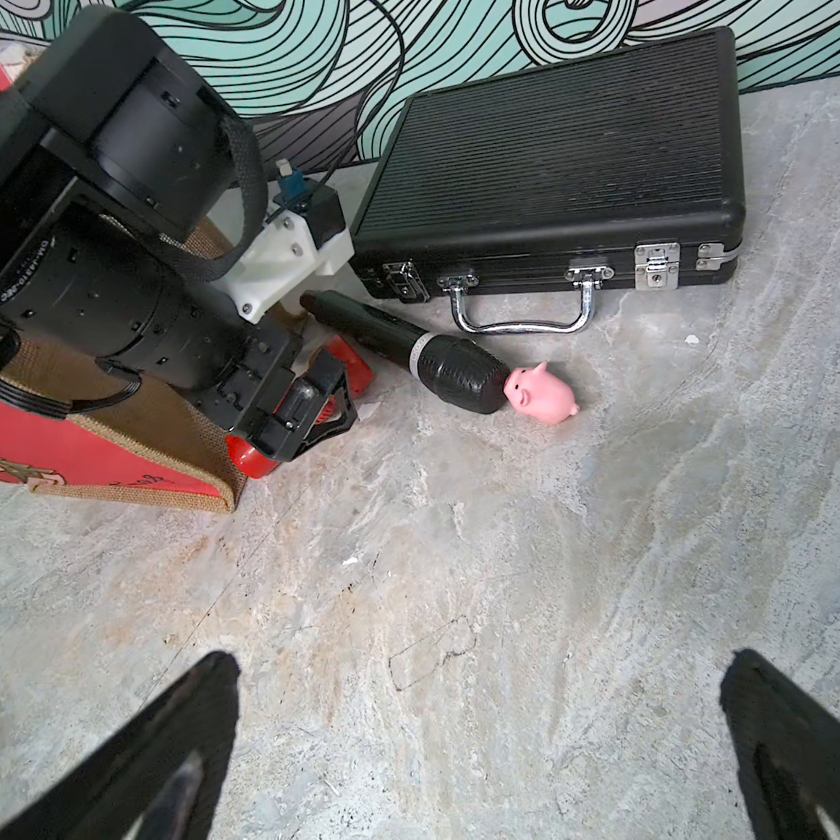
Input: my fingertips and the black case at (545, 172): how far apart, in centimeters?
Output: 35.7 centimeters.
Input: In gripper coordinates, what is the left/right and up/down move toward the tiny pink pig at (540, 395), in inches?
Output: 1.8 inches right, 2.1 inches down.
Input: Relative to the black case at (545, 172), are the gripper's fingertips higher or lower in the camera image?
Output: Lower.
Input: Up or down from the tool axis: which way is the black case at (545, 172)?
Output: Up.
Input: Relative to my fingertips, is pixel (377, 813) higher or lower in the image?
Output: Lower.
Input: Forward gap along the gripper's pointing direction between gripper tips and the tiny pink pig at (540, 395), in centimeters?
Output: 22.6 centimeters.
